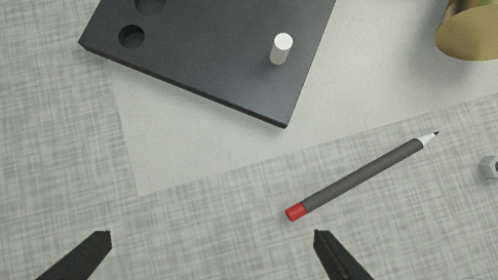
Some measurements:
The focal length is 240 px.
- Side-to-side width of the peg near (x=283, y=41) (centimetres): 1.2
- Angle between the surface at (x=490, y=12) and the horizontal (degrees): 90
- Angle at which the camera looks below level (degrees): 79
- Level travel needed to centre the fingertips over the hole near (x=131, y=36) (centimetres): 14.8
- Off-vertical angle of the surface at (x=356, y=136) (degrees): 87
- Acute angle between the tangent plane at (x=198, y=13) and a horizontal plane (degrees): 0
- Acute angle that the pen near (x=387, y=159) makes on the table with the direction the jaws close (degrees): 28
